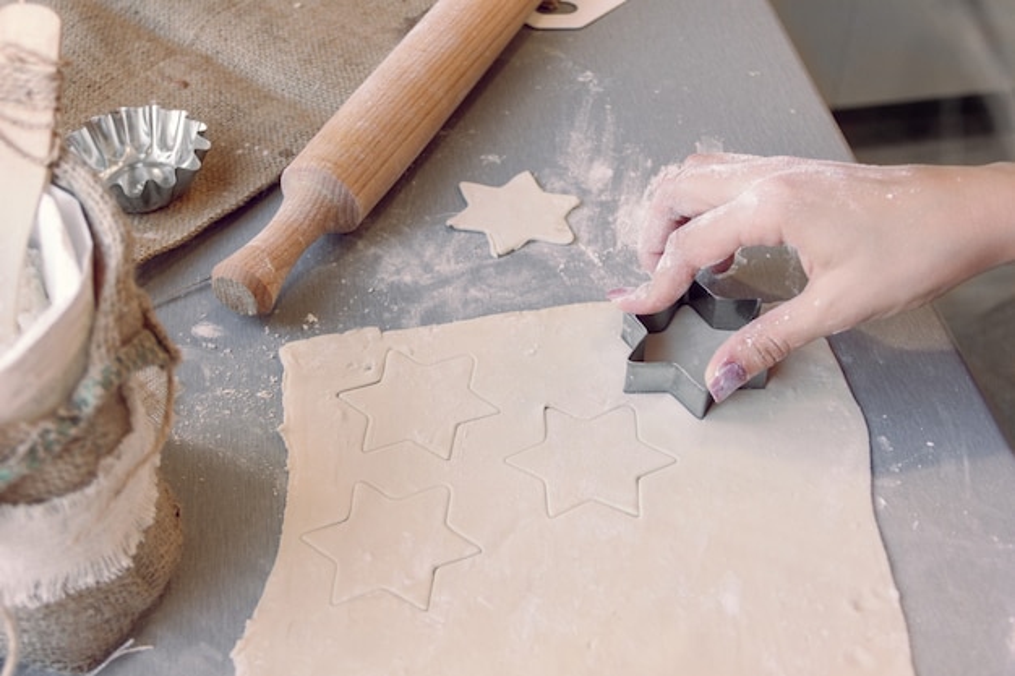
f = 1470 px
Operator: Along the viewing direction, how far away is the beige dough at column 516, row 214 in inches?
Robot: 28.8
Operator: Distance from camera to the star-shaped dough cutout at column 391, row 545: does it exceed 14 inches?
Robot: yes
Operator: Guess how far the rolling pin handle at column 284, row 239 is from the lens. Use inches.
Robot: 26.7
Operator: Depth comparison between the metal cookie cutter at column 685, row 346 and the surface at column 467, row 67: which is farther?
Robot: surface at column 467, row 67
Operator: Quick one: depth of the surface at column 367, row 427 in inches?
Robot: 25.3
Operator: What is the distance between the camera and the surface at column 696, row 532 in inches?
Robot: 24.0
Operator: How far back from the lens is the surface at column 300, row 182 in inches?
Robot: 27.6
